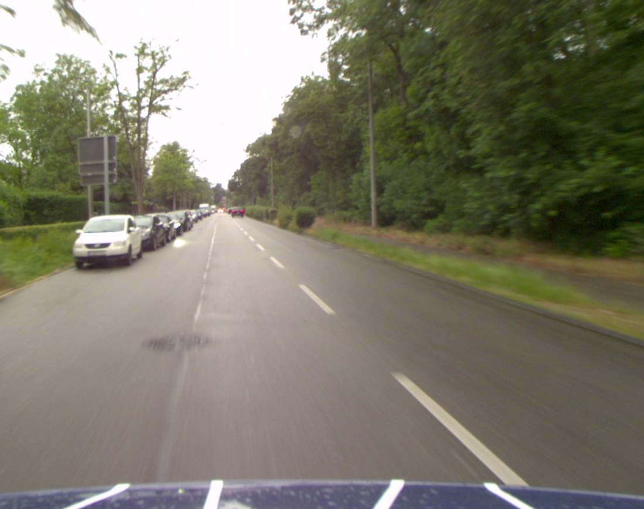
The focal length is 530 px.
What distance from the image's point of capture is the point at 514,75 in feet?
61.0

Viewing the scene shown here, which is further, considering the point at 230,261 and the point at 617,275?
the point at 230,261

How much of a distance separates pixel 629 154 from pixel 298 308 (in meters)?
12.1

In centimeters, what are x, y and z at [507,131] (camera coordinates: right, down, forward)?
(566, -400, 1846)

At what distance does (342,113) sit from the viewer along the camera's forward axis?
170 feet

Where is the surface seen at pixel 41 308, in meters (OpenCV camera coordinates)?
(-5.17, 1.01, 9.04)

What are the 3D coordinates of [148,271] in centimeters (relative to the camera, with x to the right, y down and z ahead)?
(-493, 48, 1421)

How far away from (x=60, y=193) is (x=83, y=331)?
30.7 metres

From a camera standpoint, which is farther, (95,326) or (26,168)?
(26,168)

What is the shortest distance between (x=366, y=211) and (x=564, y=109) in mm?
23500

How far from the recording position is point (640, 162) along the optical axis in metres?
16.4

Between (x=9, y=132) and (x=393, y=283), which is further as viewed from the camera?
(x=9, y=132)

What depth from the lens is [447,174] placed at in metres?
32.6

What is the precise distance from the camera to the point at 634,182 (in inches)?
632

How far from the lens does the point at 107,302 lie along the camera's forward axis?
9.45 meters

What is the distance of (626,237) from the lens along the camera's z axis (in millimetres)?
16948

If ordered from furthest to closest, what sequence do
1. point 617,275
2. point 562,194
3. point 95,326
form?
point 562,194, point 617,275, point 95,326

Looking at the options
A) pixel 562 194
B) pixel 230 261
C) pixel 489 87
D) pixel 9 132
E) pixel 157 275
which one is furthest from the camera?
pixel 9 132

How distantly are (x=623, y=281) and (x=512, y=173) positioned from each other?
4.73m

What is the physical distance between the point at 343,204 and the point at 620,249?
36356 millimetres

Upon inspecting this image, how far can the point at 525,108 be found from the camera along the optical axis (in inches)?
661

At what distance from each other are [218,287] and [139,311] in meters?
2.38

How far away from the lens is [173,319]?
7.97 meters
